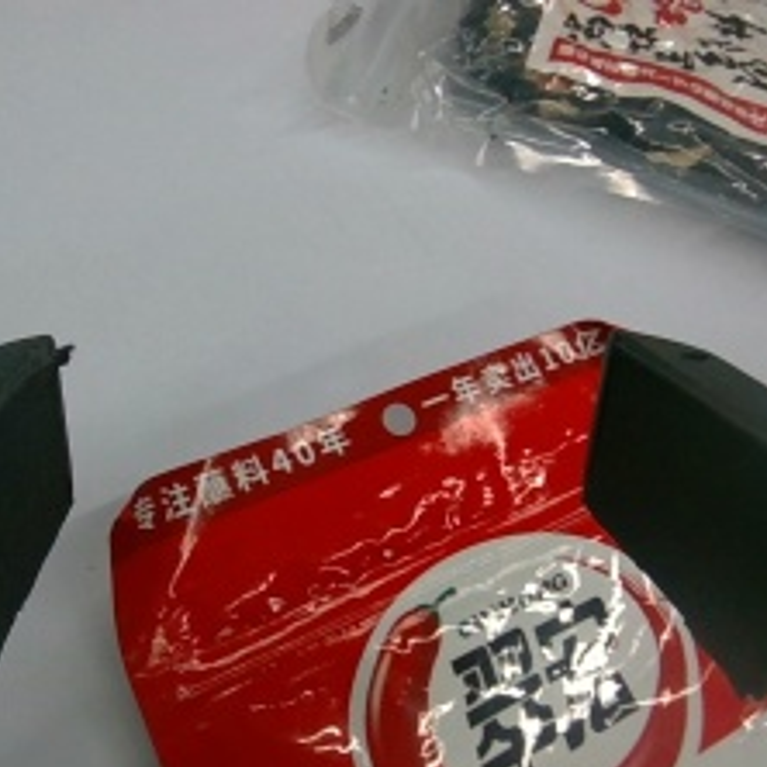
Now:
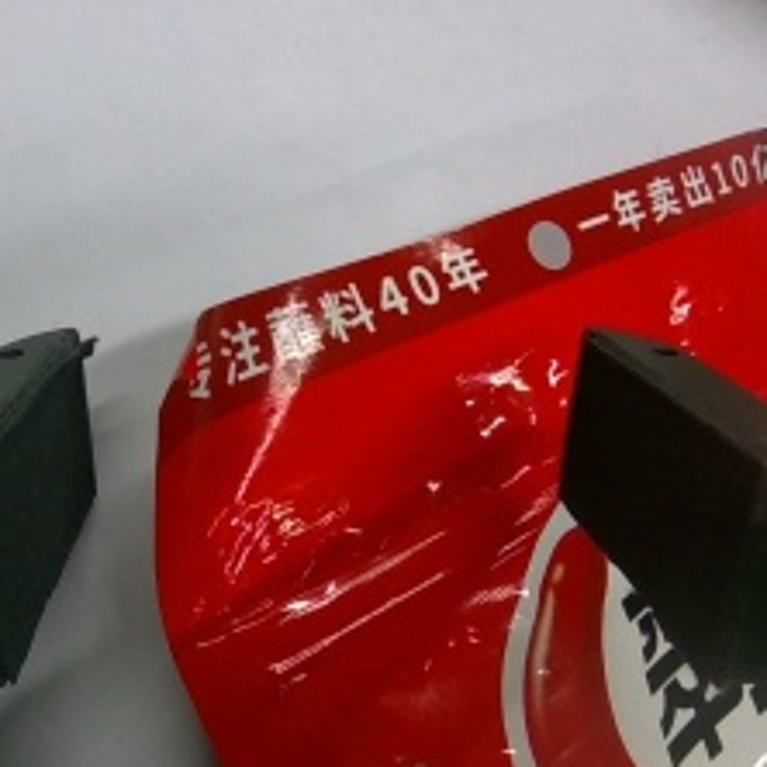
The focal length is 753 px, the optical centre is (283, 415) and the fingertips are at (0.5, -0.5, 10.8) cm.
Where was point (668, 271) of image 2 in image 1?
[498, 430]
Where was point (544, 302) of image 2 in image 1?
[393, 458]
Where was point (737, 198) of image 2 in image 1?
[563, 372]
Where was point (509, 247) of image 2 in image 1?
[368, 423]
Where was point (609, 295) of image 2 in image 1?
[447, 451]
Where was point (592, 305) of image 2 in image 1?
[432, 459]
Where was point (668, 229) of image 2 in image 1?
[500, 400]
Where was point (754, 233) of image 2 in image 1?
[579, 397]
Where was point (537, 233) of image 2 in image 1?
[389, 412]
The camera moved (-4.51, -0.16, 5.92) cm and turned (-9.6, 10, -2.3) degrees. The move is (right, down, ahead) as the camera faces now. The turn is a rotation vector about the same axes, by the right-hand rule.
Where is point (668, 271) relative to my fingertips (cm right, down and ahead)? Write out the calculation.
Match in image 1: (498, 430)
Lens distortion: small
With the camera's turn undone = (498, 430) rotated by (9.6, -10, 2.3) degrees = (364, 310)
Parallax in x = 364 - 668 = -304 px
Pixels from centre = 364 - 283 = 81 px
Depth = (focal length * move right - pixels from centre * move ahead) / parallax = (753 * (-4.51) - 81 * 5.92) / (-304) = (-3396.03 - 479.52) / (-304) = -3875.55 / (-304) = 12.7 cm
Right of the camera = (x - centre x) * depth / focal length = (668 - 283) * 12.7 / 753 = 6.5 cm
Down from the camera = (y - centre y) * depth / focal length = (271 - 415) * 12.7 / 753 = -2.4 cm
Offset = (right, down, depth) - fingertips = (6.5, -2.4, 12.7) - (0.5, -0.5, 10.8) = (6.0, -1.9, 1.9) cm
Between the fingers? no
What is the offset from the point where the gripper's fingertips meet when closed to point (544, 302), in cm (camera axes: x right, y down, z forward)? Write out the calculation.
Match in image 1: (393, 458)
Lens distortion: small
With the camera's turn undone = (393, 458) rotated by (9.6, -10, 2.3) degrees = (261, 333)
Parallax in x = 261 - 544 = -283 px
Pixels from centre = 261 - 283 = -22 px
Depth = (focal length * move right - pixels from centre * move ahead) / parallax = (753 * (-4.51) - (-22) * 5.92) / (-283) = (-3396.03 - (-130.24)) / (-283) = -3265.79 / (-283) = 11.5 cm
Right of the camera = (x - centre x) * depth / focal length = (544 - 283) * 11.5 / 753 = 4.0 cm
Down from the camera = (y - centre y) * depth / focal length = (302 - 415) * 11.5 / 753 = -1.7 cm
Offset = (right, down, depth) - fingertips = (4.0, -1.7, 11.5) - (0.5, -0.5, 10.8) = (3.5, -1.2, 0.7) cm
Between the fingers? maybe
